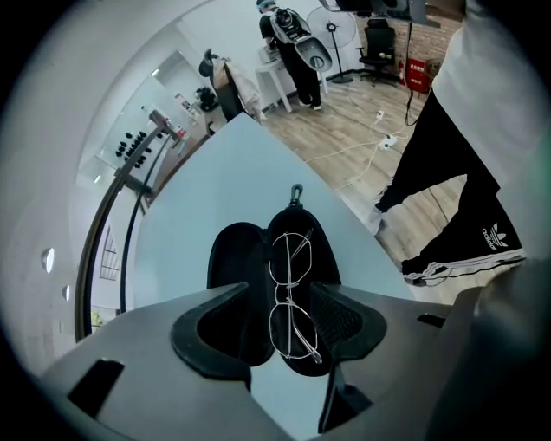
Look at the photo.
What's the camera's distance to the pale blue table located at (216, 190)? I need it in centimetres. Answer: Roughly 35.1 centimetres.
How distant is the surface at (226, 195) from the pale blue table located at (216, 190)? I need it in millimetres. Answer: Roughly 53 millimetres.
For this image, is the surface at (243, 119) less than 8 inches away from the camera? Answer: Nope.
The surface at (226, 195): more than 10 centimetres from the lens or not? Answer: Yep.
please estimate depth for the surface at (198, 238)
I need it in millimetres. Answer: Roughly 325 millimetres.
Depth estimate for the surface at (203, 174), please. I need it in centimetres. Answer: Roughly 40.7 centimetres.
